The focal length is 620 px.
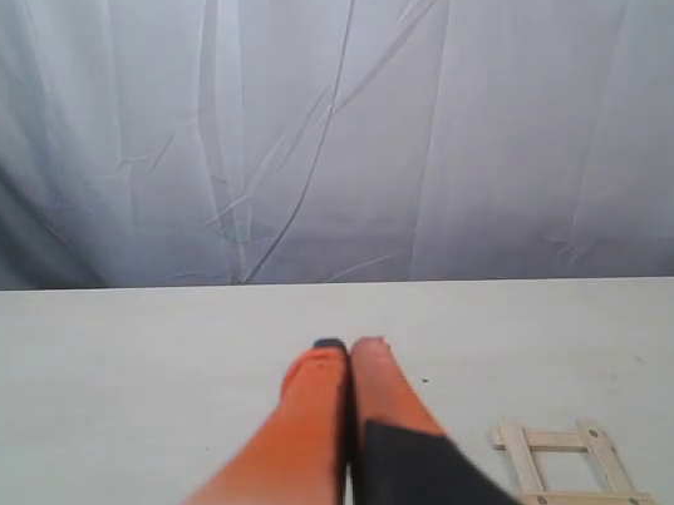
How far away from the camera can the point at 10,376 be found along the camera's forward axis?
565 millimetres

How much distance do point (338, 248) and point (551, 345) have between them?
333 mm

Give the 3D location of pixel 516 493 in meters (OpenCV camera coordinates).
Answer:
(0.143, 0.192, 0.508)

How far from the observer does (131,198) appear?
32.37 inches

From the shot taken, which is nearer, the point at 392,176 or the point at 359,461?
the point at 359,461

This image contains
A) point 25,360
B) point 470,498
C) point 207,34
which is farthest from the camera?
point 207,34

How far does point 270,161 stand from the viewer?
822 mm

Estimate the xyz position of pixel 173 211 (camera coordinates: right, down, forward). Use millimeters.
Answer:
(-221, -56, 839)

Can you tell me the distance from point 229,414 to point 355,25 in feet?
1.57

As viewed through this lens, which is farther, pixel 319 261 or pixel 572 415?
pixel 319 261

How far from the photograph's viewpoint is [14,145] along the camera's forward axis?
802 mm

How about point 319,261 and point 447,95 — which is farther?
point 319,261

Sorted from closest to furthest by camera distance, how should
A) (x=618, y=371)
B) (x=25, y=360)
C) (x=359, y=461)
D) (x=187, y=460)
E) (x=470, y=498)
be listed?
(x=470, y=498) < (x=359, y=461) < (x=187, y=460) < (x=25, y=360) < (x=618, y=371)

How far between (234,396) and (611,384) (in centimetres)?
38.9

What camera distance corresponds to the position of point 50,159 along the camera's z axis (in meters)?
0.80

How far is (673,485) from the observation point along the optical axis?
20.94 inches

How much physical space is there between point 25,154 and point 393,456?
85.3 cm

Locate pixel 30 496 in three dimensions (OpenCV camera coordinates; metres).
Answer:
(-0.217, 0.173, 0.455)

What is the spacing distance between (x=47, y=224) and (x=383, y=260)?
0.48m

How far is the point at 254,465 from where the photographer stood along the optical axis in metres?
0.08

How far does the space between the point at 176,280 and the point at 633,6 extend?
71.5 cm

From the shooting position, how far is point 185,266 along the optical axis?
88.4 centimetres

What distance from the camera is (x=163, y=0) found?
27.57 inches
